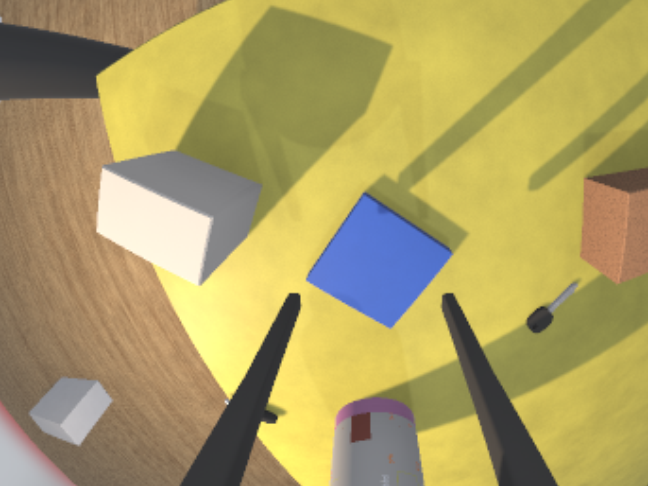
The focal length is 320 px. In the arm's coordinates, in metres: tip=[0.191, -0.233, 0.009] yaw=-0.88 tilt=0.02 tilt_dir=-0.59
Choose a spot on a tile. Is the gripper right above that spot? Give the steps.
Tile: at (378, 261)
Where the gripper would land: (370, 267)
Offset right in the picture ≈ 0.004 m
Offset up in the picture ≈ 0.003 m
Picture right, in the arm's axes = (cos(yaw), sin(yaw)) = (cos(-0.88), sin(-0.88)) = (0.637, -0.771)
Picture up, in the arm's axes = (-sin(yaw), cos(yaw)) = (0.771, 0.637)
Move = offset right * picture right + offset up * picture up = 0.004 * (0.637, -0.771) + 0.003 * (0.771, 0.637) = (0.005, -0.001) m
New position = tip + move = (0.191, -0.233) + (0.005, -0.001) = (0.196, -0.234) m
Distance to move = sqrt(0.005^2 + (-0.001)^2) = 0.005 m
Lined up (within 0.02 m)? 0.005 < 0.02, so yes
